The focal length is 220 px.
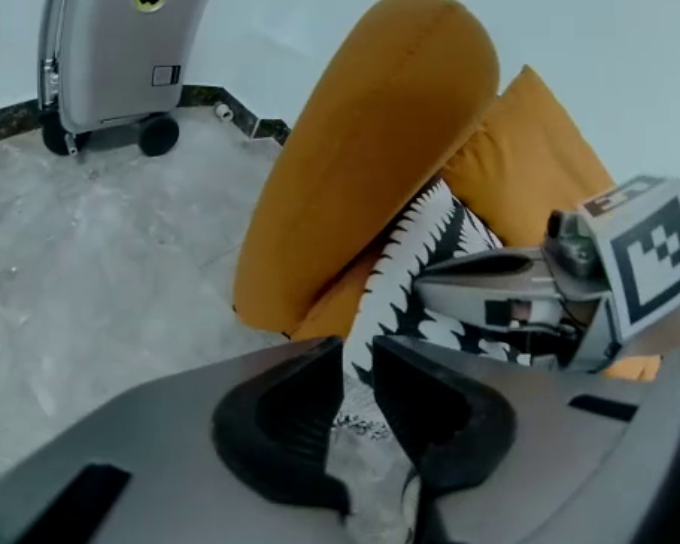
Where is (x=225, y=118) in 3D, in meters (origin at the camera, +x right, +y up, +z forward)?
(-0.489, 0.608, 0.745)

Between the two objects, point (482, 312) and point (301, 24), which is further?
point (301, 24)

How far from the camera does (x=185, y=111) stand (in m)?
0.635

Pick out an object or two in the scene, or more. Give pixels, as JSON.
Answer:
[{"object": "grey hard-shell wheeled suitcase", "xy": [130, 27]}]

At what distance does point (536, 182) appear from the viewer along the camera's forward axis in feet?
1.274

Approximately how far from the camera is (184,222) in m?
0.480

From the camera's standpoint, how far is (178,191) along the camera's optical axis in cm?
50.2

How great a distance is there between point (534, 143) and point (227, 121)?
1.073 metres

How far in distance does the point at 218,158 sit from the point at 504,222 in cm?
87.2

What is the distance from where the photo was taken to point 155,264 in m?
0.403

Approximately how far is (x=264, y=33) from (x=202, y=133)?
440 millimetres

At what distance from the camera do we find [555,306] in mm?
101

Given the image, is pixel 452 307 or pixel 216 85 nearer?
pixel 452 307

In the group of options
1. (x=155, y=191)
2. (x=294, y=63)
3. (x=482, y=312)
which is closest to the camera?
(x=482, y=312)

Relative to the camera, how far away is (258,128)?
0.785 meters

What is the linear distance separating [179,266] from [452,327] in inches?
20.01

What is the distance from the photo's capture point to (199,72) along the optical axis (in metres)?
0.557

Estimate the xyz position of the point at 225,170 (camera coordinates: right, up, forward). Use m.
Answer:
(-0.376, 0.314, 0.643)
